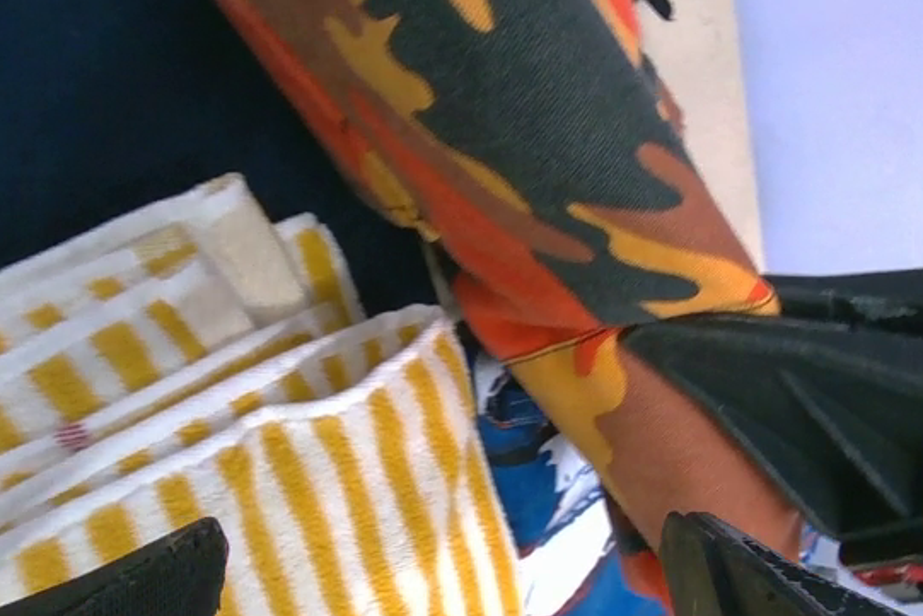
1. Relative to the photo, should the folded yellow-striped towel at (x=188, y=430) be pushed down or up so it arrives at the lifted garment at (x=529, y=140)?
up
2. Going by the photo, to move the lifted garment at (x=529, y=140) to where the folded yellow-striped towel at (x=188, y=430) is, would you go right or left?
left
